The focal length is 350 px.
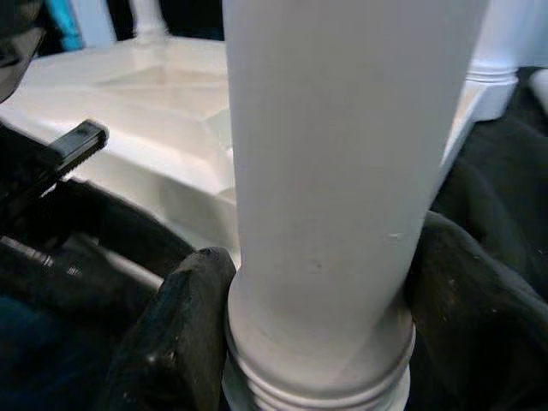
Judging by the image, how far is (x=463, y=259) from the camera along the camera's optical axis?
0.213 feet

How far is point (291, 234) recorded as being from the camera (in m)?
0.061

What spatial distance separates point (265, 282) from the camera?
0.068 meters

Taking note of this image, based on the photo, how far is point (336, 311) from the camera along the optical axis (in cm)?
6.6

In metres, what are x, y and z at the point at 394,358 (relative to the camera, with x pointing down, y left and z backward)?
(0.034, -0.026, -0.074)

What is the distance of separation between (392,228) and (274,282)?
2.4 centimetres

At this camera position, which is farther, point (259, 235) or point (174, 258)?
point (174, 258)

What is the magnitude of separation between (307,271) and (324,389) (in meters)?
0.027

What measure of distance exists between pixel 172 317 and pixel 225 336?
1.6 cm

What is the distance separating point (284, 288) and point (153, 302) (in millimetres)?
27

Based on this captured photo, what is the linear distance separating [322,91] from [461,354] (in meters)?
0.052

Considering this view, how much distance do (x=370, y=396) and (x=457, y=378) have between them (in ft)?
0.061

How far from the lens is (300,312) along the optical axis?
66mm

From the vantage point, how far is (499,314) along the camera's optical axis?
0.056m

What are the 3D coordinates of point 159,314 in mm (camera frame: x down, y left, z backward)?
(21, 22, -65)

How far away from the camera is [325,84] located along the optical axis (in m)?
0.051

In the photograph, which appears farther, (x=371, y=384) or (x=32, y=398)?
(x=32, y=398)

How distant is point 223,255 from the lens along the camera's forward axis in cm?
9.2

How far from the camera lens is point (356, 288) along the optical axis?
0.208 feet

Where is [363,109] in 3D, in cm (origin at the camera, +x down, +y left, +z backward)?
(-1.4, -1.3, -5.2)

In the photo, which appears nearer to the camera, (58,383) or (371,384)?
(371,384)
